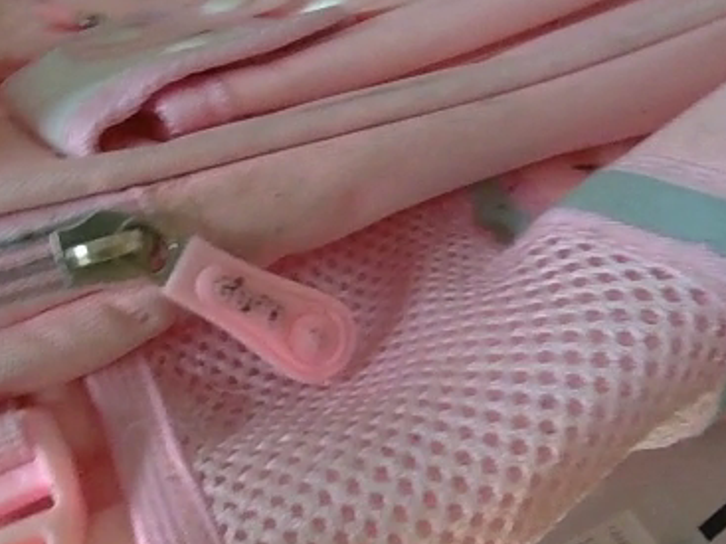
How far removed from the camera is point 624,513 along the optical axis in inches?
7.29

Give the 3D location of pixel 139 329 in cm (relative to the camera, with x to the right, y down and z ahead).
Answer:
(-3.5, 0.9, 11.8)

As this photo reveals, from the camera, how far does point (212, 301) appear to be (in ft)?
0.374

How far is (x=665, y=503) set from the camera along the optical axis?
0.184 m

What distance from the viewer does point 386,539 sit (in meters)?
0.099

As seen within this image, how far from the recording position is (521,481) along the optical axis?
10.5 cm

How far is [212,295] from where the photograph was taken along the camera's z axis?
0.114m

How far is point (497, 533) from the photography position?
0.339 feet

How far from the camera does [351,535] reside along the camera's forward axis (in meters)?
0.099

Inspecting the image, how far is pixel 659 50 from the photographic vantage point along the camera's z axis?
0.577 ft

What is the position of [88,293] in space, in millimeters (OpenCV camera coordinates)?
(-42, 3, 116)

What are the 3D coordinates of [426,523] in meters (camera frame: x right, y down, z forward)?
(0.008, 0.033, 0.101)
